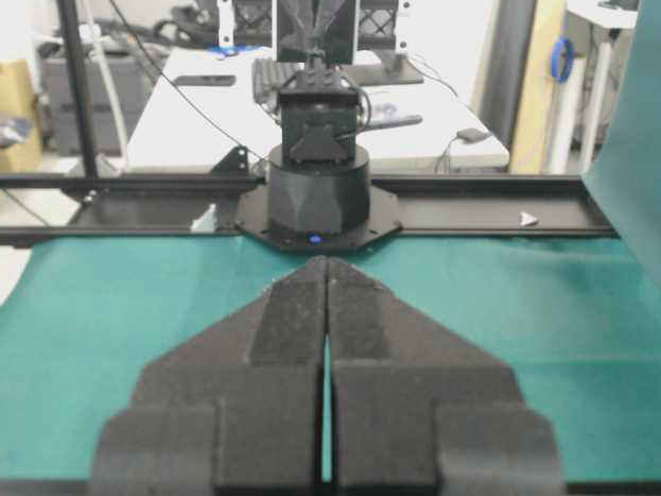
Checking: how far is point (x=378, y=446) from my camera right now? I'd say 8.8 cm.
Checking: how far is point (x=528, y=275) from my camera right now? I'd say 75.7 cm.
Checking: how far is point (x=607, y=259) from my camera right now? I'd say 79.2 cm.
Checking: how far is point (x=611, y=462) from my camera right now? I'd say 51.9 cm.
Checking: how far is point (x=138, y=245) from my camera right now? I'd say 79.2 cm.
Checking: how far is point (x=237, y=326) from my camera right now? I'd say 10.8 cm.
